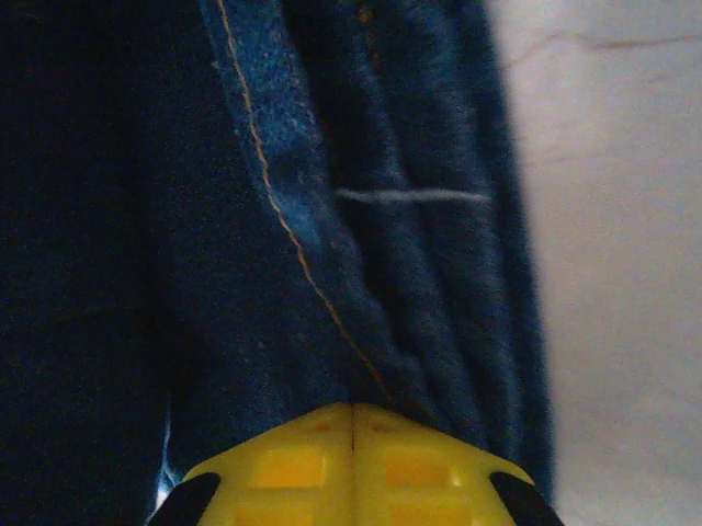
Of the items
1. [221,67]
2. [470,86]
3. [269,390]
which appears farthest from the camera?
[269,390]

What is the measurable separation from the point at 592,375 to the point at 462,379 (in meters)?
0.023

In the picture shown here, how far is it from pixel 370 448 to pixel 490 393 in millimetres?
26

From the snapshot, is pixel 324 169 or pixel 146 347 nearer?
pixel 324 169

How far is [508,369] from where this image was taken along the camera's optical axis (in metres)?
0.076

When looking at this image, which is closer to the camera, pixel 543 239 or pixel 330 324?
pixel 543 239

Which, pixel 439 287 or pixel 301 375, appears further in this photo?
pixel 301 375

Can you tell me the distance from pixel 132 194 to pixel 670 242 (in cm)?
10.7

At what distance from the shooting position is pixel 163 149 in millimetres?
96

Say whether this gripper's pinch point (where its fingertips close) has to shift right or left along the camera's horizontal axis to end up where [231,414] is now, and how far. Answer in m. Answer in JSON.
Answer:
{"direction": "left", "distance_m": 0.030}

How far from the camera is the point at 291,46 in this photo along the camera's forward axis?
7.4 cm

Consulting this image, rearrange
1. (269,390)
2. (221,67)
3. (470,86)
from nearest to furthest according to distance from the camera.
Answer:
1. (470,86)
2. (221,67)
3. (269,390)

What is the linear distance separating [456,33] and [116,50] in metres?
0.076

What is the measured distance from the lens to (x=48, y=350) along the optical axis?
87 mm

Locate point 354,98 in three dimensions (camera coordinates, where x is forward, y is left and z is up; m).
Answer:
(0.073, -0.002, 0.028)

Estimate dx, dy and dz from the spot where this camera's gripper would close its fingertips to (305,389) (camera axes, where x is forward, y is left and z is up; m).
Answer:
(0.007, 0.011, 0.006)

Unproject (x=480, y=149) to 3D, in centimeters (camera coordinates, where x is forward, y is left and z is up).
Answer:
(6.4, -2.0, 1.7)

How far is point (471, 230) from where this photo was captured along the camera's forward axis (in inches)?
2.76

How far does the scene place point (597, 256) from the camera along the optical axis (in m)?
0.060

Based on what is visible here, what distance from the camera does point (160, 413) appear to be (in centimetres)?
11.1

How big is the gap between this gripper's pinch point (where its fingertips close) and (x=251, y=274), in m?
0.040

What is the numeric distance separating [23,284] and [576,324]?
0.330 feet

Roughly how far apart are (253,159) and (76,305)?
0.050 meters

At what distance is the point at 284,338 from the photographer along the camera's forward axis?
0.322 ft

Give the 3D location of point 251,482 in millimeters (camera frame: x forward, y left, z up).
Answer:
(63, 14, -32)

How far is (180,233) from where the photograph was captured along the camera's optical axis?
99 mm
